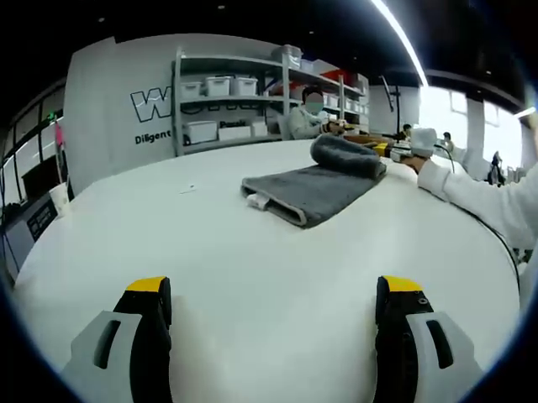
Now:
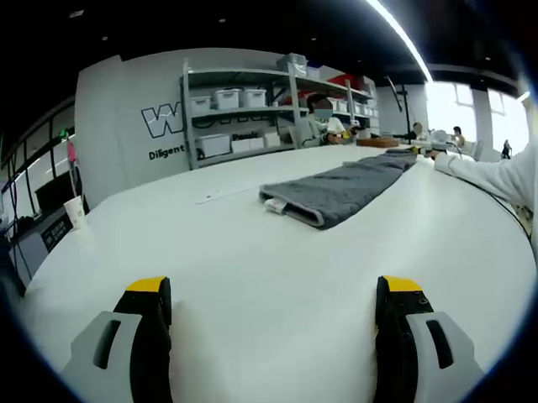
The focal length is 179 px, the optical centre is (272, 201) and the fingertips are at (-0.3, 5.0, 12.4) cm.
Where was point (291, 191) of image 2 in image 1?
[273, 186]
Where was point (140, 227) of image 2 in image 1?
[124, 218]
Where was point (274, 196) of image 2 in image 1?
[256, 191]
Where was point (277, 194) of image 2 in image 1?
[260, 189]
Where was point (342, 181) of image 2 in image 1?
[325, 179]
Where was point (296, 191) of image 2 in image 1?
[278, 186]
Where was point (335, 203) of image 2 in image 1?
[318, 202]
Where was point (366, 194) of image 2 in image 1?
[348, 194]
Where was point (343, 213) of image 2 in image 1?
[325, 213]
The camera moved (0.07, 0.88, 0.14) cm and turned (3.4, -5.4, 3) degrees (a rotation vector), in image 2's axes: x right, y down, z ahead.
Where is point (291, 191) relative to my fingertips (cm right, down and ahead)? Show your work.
Match in image 1: (273, 186)
Lens distortion: small
Corrected for the turn = (273, 186) rotated by (-3.4, 5.4, -3) degrees = (289, 196)
Shift in y = 196 - 191 = 5 px, too small to triangulate
Estimated depth ≈ 30.8 cm
Right of the camera = (x - centre x) * depth / focal length = (291 - 272) * 30.8 / 179 = 3.3 cm
Down from the camera = (y - centre y) * depth / focal length = (191 - 201) * 30.8 / 179 = -1.7 cm
Offset = (right, down, depth) - fingertips = (3.3, -1.7, 30.8) - (-0.3, 5.0, 12.4) = (3.6, -6.7, 18.4) cm
Would closing now pinch that exact spot? no
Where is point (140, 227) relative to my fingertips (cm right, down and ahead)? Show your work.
Match in image 1: (124, 218)
Lens distortion: too large to triangulate
Estimated depth ≈ 25.3 cm
Right of the camera ≈ -23.6 cm
Down from the camera ≈ 4.8 cm
Offset = (right, down, depth) - fingertips = (-23.6, 4.8, 25.3) - (-0.3, 5.0, 12.4) = (-23.3, -0.2, 12.9) cm
Would closing now pinch that exact spot? no
